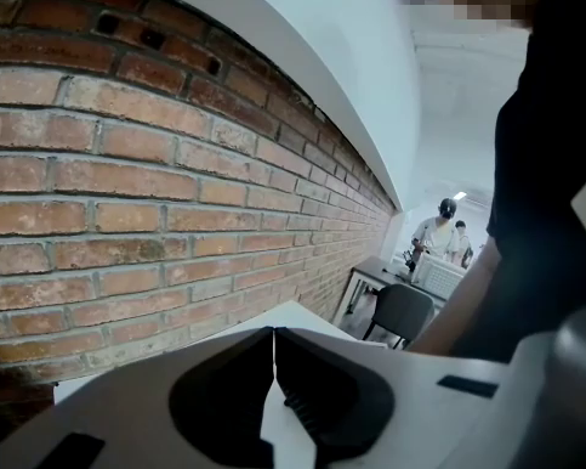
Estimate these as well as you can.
Is the camera more than 50 cm away from the brick wall at (118, 173)? (yes/no)
No.
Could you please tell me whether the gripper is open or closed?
The gripper looks nearly closed, with only a narrow gap between its fingers.
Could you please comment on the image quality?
Somewhat soft, with wide-angle distortion
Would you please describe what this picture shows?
A wide-angle view past a dark two-fingered gripper shows a brick wall, a white surface, a dark chair, a person in dark clothing close by on the right, and people in light clothing in the background.
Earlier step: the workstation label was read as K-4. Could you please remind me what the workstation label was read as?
K-4
Please report the distance between the lens and the surface at (189, 288). Roughly is fine.
Approximately 36 cm.
